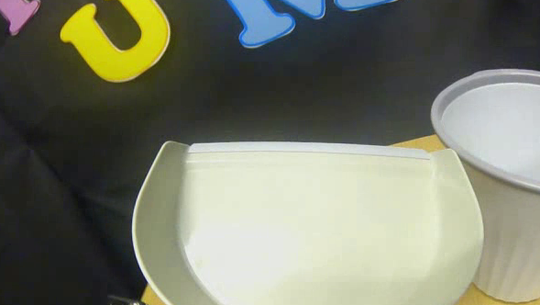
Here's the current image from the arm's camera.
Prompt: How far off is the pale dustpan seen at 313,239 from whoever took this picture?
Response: ~0.154 metres

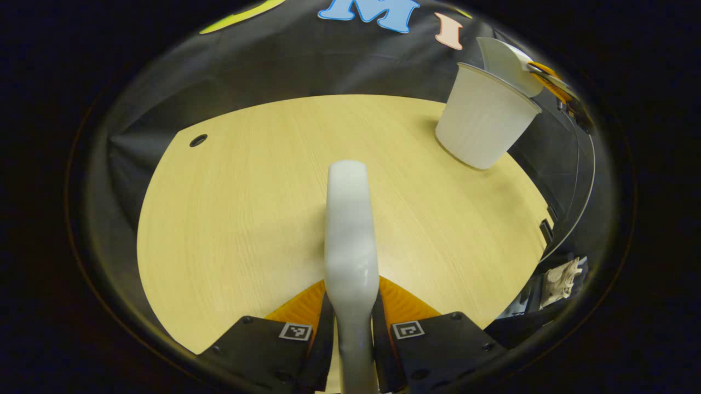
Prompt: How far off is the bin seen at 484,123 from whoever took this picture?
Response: ~0.265 metres

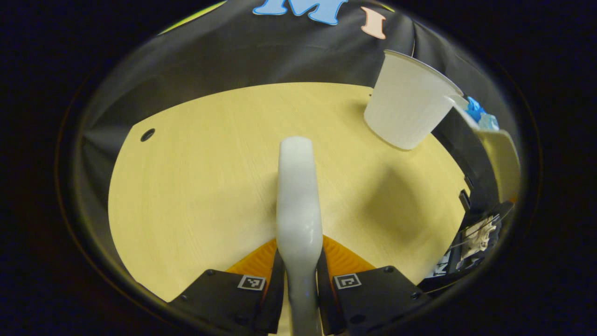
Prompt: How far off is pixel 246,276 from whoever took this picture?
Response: ~0.067 metres

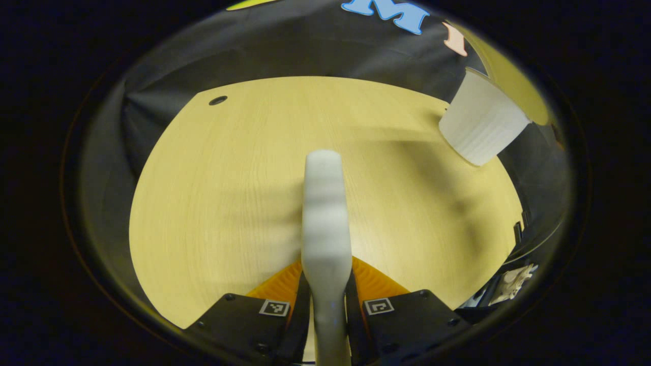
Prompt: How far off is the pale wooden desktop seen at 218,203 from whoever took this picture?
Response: ~0.205 metres

